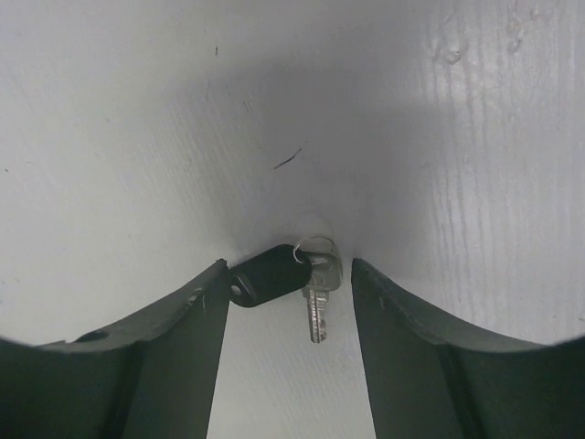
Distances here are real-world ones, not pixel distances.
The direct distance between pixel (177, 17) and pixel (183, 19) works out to 2 mm.
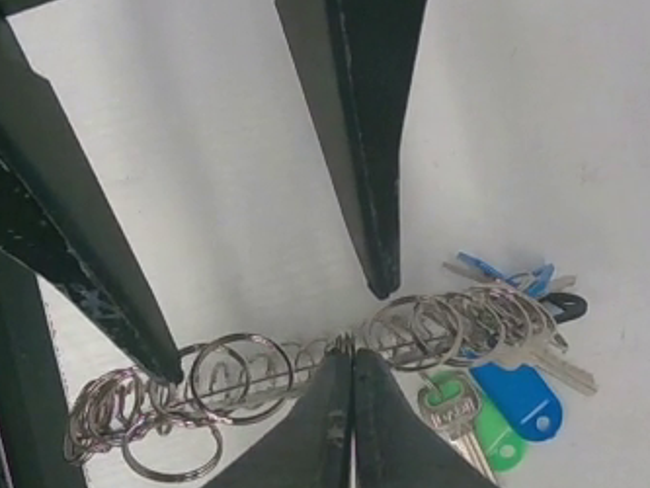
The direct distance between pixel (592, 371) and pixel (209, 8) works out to 216 mm.
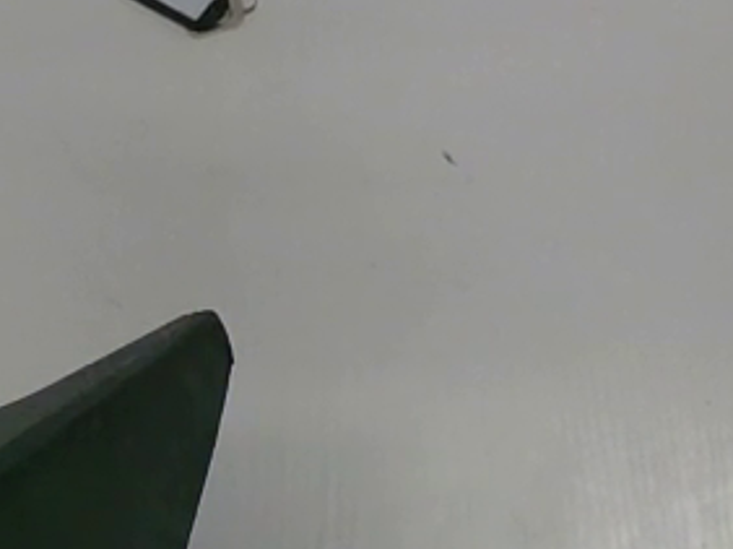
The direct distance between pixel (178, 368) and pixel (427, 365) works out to 238 mm.
